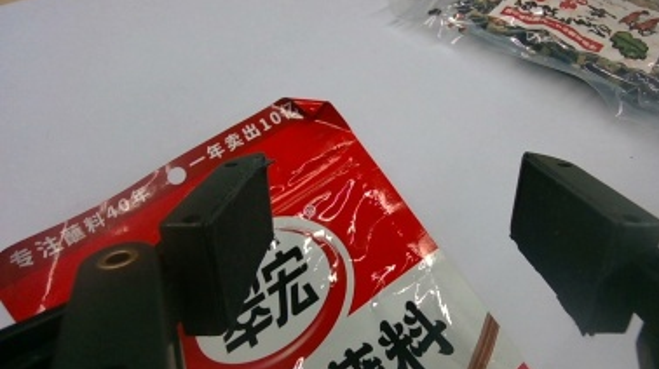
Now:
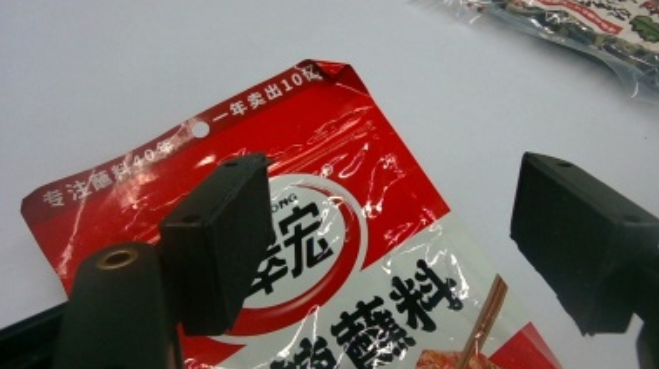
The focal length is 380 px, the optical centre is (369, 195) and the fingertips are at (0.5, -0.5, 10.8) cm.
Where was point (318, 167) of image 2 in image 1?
[300, 209]
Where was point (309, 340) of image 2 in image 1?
out of view
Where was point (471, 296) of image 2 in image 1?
[462, 339]
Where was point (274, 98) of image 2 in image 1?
[252, 138]
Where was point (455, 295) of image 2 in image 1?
[446, 338]
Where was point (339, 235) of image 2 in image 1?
[324, 279]
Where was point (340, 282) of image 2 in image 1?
[327, 330]
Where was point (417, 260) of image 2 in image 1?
[406, 302]
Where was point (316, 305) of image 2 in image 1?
[302, 357]
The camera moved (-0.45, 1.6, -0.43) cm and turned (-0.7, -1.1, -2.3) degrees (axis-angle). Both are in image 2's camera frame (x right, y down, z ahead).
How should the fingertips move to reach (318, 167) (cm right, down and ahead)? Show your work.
Same point in image 1: (300, 209)
Lens distortion: small
With the camera's turn undone = (300, 209) rotated by (0.7, 1.1, 2.3) degrees = (307, 202)
Parallax in y = 202 − 167 = 35 px
Pixels from centre = 202 − 195 = 7 px
Depth = (focal length × move down − pixels from centre × move ahead) / parallax = (380 × 1.6 − 7 × (-0.43)) / 35 = (608 − (-3.01)) / 35 = 611.01 / 35 = 17.5 cm
Right of the camera = (x − centre x) × depth / focal length = (318 − 369) × 17.5 / 380 = -2.3 cm
Down from the camera = (y − centre y) × depth / focal length = (167 − 195) × 17.5 / 380 = -1.3 cm
From the fingertips = (right, down, depth) − fingertips = (-2.3, -1.3, 17.5) − (0.5, -0.5, 10.8) = (-2.8, -0.8, 6.7) cm
Would the fingertips close on that exact spot? no
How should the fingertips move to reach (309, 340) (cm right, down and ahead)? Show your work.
Same point in image 1: out of view, so can't triangulate
Estimated depth ≈ 15.0 cm
Right of the camera = (x − centre x) × depth / focal length = (309 − 369) × 15.0 / 380 = -2.4 cm
Down from the camera = (y − centre y) × depth / focal length = (340 − 195) × 15.0 / 380 = 5.7 cm
From the fingertips = (right, down, depth) − fingertips = (-2.4, 5.7, 15.0) − (0.5, -0.5, 10.8) = (-2.9, 6.2, 4.2) cm
Would the fingertips close on that exact spot? no
